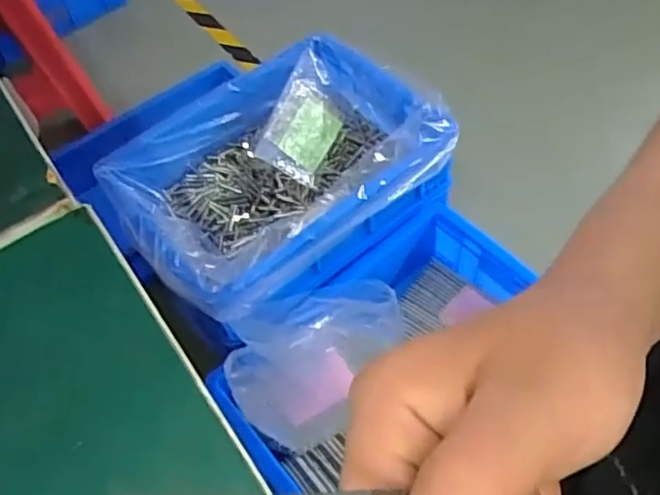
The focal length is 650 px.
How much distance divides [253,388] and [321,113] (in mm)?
421

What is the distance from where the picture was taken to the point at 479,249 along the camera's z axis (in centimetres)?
86.6

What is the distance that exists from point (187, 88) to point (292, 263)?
51.2 cm

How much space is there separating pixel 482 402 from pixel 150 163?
807 mm

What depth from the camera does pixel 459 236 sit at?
0.883 m

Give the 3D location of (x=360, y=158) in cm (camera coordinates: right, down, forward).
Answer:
(4.1, -12.3, 89.3)

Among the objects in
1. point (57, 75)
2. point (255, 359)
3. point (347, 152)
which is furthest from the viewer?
point (57, 75)

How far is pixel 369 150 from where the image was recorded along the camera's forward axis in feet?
2.940

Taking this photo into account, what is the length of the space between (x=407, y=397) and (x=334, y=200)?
0.712 meters

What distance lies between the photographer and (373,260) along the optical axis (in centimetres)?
88.2

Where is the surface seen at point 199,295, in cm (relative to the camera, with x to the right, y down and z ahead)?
(-14.8, 5.5, 73.2)

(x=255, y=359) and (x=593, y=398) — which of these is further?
(x=255, y=359)

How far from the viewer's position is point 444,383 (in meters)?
0.158

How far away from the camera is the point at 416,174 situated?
82.2cm

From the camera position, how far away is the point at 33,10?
3.422 feet

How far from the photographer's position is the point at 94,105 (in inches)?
47.76

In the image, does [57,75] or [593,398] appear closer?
[593,398]

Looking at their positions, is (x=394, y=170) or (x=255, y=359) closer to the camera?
(x=255, y=359)

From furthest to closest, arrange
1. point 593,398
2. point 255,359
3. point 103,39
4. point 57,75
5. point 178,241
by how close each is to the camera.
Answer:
1. point 103,39
2. point 57,75
3. point 178,241
4. point 255,359
5. point 593,398

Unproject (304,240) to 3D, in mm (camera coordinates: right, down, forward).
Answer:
(-30, -8, 751)

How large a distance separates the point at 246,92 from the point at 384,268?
0.318 meters

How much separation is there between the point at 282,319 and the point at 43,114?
74.1 cm

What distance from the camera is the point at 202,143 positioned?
36.38 inches
